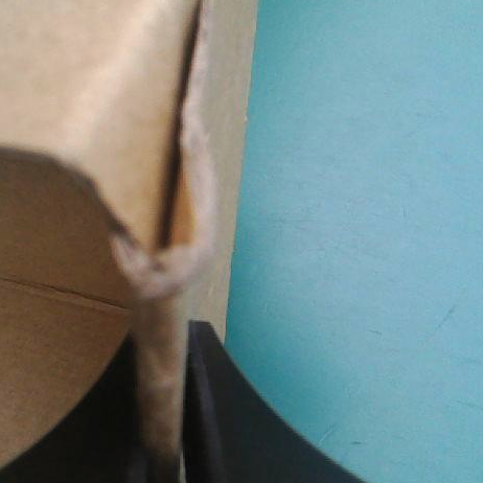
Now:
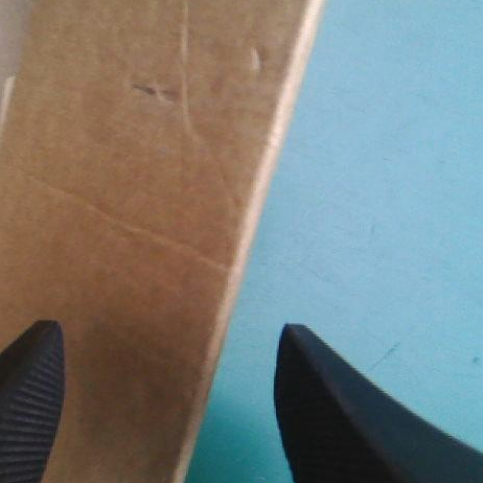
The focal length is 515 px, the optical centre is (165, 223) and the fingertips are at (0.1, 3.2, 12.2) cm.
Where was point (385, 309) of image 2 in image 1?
[434, 276]
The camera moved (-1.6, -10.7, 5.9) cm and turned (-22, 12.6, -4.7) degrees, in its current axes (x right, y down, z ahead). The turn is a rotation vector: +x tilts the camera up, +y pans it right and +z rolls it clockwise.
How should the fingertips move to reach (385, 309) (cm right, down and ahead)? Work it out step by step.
In image 1: (434, 276)
Lens distortion: small
With the camera's turn undone = (434, 276) rotated by (22, -12.6, 4.7) degrees = (310, 94)
Disparity in y = 94 - 309 = -215 px
Pixels from centre = 94 - 223 = -129 px
Depth = (focal length * move down - pixels from centre * move ahead) / disparity = (515 * (-10.7) - (-129) * 5.9) / (-215) = (-5510.5 - (-761.1)) / (-215) = -4749.4 / (-215) = 22.1 cm
Right of the camera = (x - centre x) * depth / focal length = (385 - 165) * 22.1 / 515 = 9.4 cm
Down from the camera = (y - centre y) * depth / focal length = (309 - 223) * 22.1 / 515 = 3.7 cm
From the fingertips = (right, down, depth) - fingertips = (9.4, 3.7, 22.1) - (0.1, 3.2, 12.2) = (9.3, 0.5, 9.9) cm
Between the fingers? no
